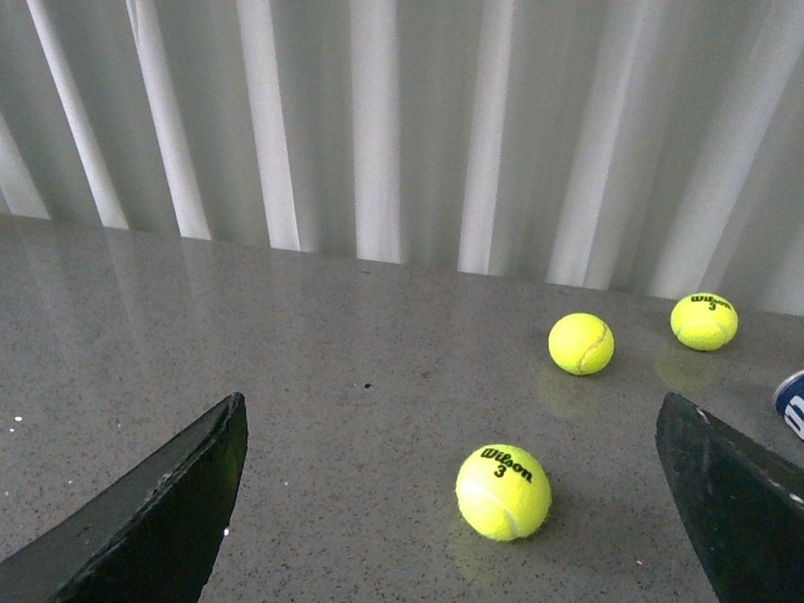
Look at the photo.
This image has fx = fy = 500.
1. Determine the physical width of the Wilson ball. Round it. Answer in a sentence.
I'd estimate 3 inches.
